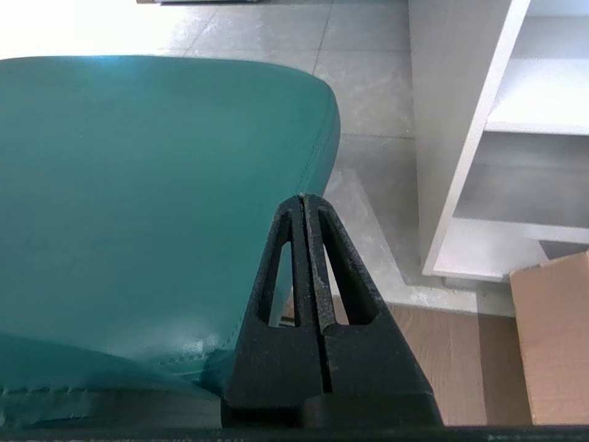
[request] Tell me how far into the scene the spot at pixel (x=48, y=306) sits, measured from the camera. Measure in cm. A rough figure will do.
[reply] 21 cm.
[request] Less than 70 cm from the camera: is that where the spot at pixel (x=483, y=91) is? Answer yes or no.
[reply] Yes.
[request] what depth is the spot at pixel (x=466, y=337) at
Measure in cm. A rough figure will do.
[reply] 84 cm.
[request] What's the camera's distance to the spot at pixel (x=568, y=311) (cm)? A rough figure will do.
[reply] 64 cm.
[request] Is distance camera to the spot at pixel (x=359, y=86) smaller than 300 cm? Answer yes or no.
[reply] Yes.
